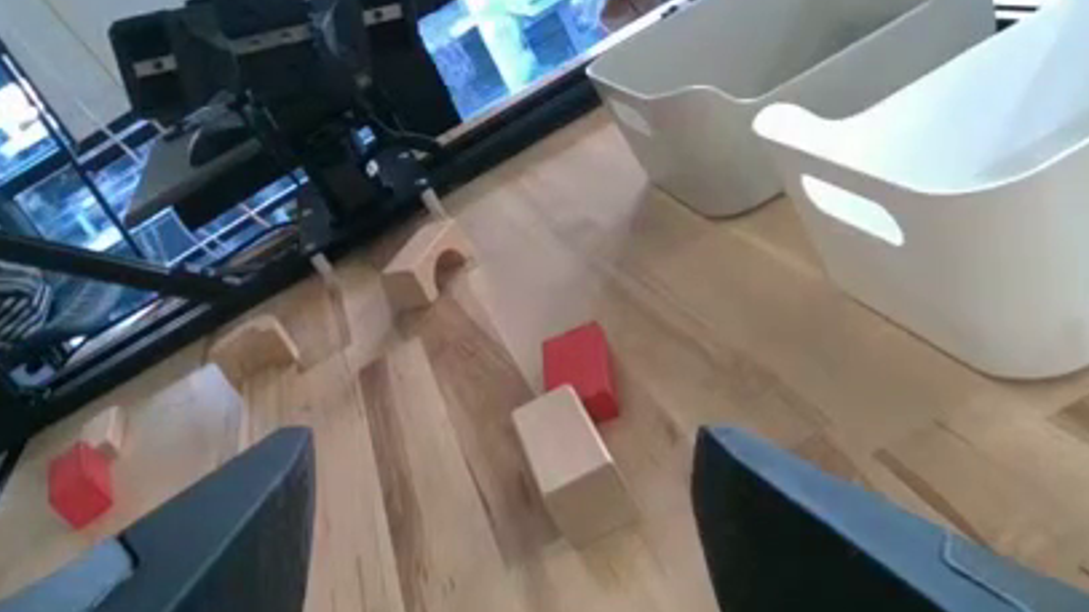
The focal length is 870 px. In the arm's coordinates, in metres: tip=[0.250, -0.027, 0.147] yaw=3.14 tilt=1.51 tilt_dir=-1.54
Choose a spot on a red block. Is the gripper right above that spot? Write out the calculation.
Red block: pixel (579, 351)
Where the gripper would land: below the image
Gap right in the image: about -0.006 m
Gap up in the image: about 0.280 m
Image right, in the arm's axes = (cos(yaw), sin(yaw)) = (cos(3.14), sin(3.14)) = (-1.000, 0.002)
Image up, in the arm's axes = (-sin(yaw), cos(yaw)) = (-0.002, -1.000)
Move = gap right * image right + gap up * image up = -0.006 * (-1.000, 0.002) + 0.280 * (-0.002, -1.000) = (0.005, -0.280) m
Goal = tip + move = (0.250, -0.027) + (0.005, -0.280) = (0.255, -0.307) m
Distance to move = sqrt(0.005^2 + (-0.280)^2) = 0.280 m
Lined up (within 0.02 m)? 0.280 >= 0.02, so no
